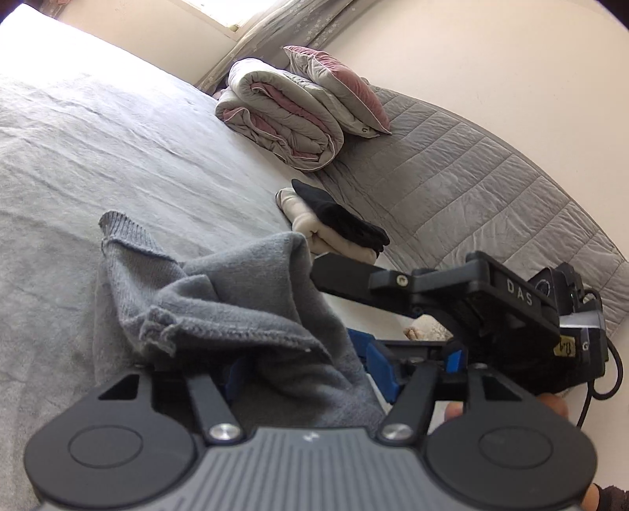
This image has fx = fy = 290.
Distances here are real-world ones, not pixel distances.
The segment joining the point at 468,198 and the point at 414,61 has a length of 1.047m.
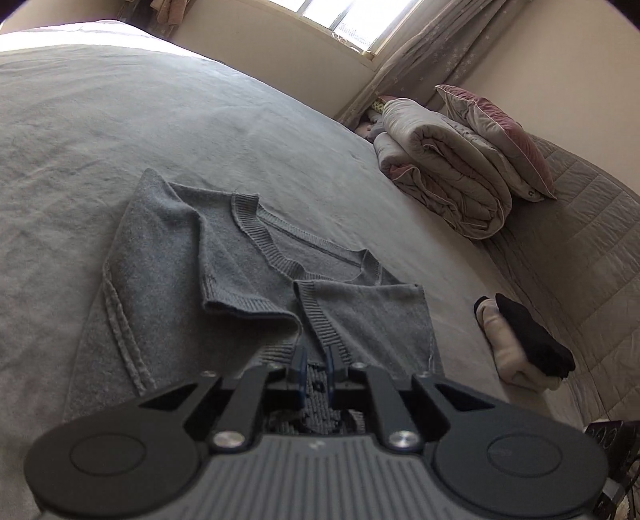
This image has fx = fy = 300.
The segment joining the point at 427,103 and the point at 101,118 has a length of 2.305m.
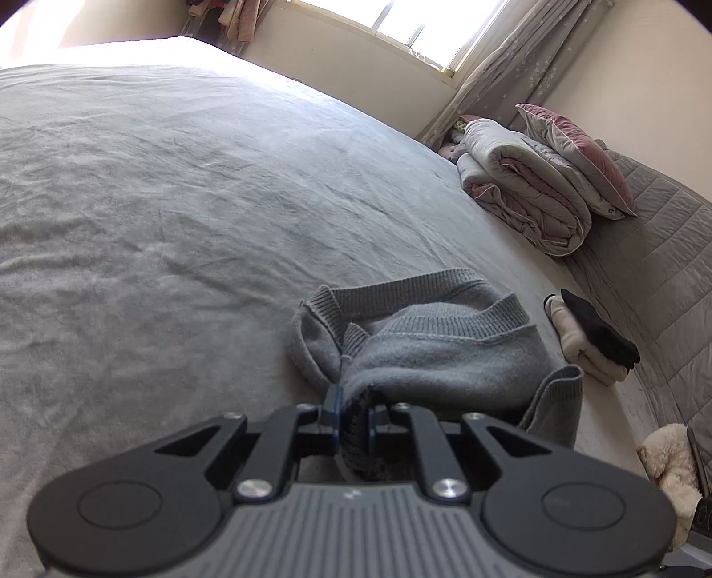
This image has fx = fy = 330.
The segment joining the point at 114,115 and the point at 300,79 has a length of 2.089m.
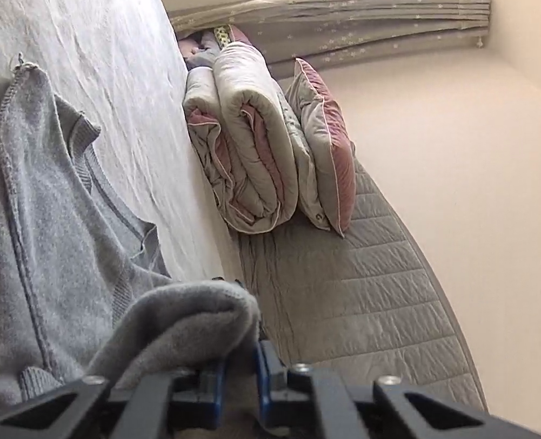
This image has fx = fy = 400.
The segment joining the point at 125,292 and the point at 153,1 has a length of 1.022m.
